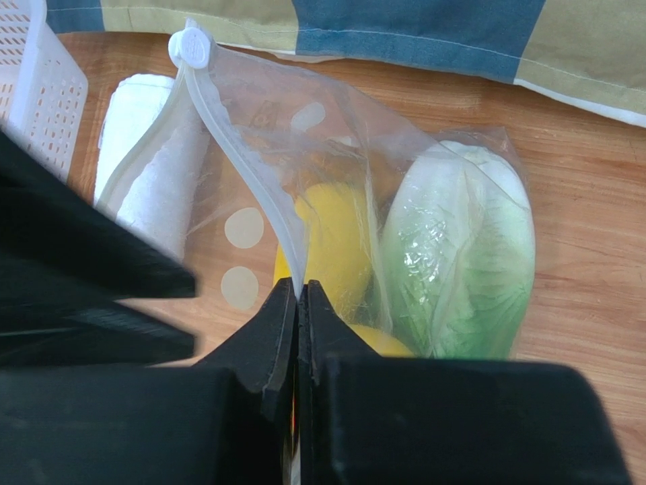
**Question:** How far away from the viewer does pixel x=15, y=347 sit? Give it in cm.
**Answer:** 10.1

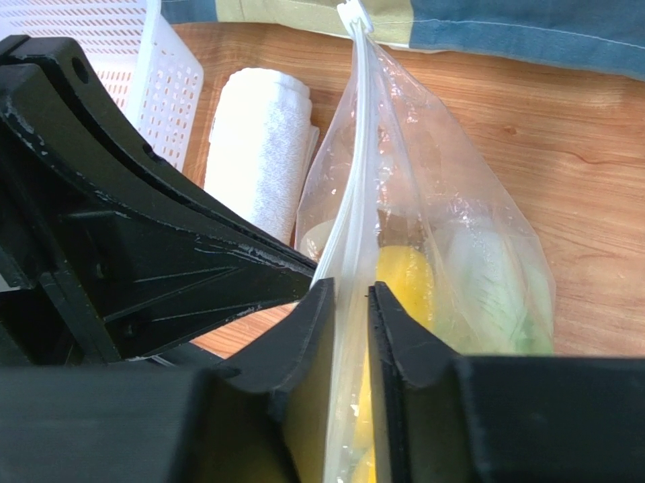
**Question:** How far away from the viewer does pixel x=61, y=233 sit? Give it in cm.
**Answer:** 12.7

